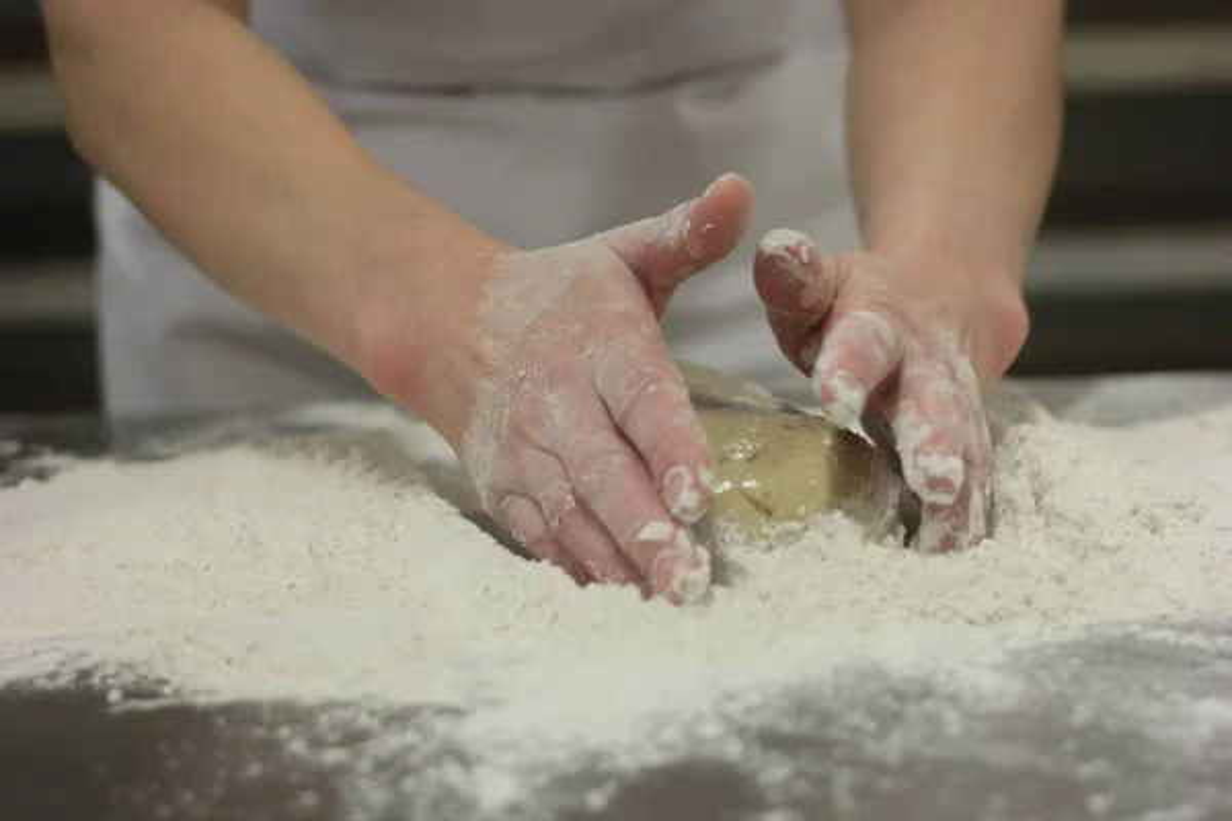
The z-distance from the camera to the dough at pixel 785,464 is 33.6 inches.
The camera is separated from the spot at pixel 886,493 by 33.5 inches.
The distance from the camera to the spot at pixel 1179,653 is 30.4 inches.
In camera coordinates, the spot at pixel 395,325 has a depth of 36.7 inches.
